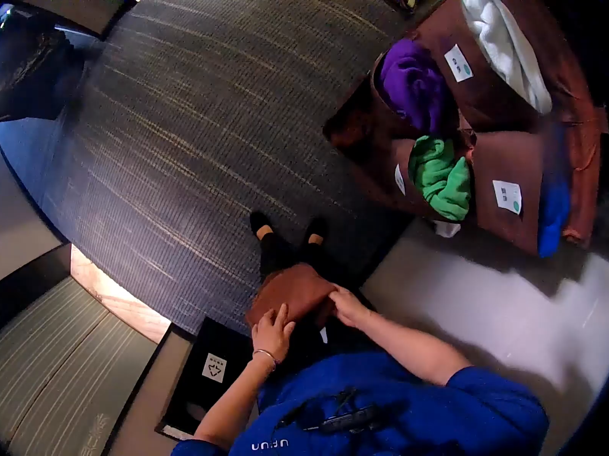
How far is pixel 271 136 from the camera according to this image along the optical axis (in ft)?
3.08

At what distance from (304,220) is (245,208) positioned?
267mm

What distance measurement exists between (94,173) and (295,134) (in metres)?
1.14

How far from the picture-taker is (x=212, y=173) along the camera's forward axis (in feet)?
3.13

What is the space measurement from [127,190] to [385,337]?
125.8 centimetres

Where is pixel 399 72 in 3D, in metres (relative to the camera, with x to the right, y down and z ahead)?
(0.145, -0.226, 0.267)

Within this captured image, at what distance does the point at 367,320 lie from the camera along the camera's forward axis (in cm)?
42.4

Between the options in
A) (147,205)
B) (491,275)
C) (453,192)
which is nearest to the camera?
(453,192)

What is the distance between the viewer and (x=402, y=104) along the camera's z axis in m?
0.30

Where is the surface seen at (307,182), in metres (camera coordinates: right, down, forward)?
(0.014, -0.197, 1.005)

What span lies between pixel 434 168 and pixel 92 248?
5.328 feet

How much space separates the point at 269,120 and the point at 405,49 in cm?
75.0

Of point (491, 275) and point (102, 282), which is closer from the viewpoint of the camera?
point (491, 275)

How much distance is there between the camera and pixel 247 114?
902mm

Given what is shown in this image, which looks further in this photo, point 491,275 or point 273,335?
point 491,275

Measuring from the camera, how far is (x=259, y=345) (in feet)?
1.46

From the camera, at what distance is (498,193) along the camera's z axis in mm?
236

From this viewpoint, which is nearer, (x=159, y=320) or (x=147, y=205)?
(x=147, y=205)

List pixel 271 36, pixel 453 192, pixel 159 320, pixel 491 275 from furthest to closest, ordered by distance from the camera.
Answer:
pixel 159 320 → pixel 271 36 → pixel 491 275 → pixel 453 192

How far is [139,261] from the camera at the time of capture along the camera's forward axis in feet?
3.40

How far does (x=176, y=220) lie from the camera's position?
39.70 inches

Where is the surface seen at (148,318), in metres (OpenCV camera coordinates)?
(-0.960, 0.575, 1.144)

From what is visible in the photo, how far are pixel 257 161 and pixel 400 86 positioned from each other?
771 millimetres
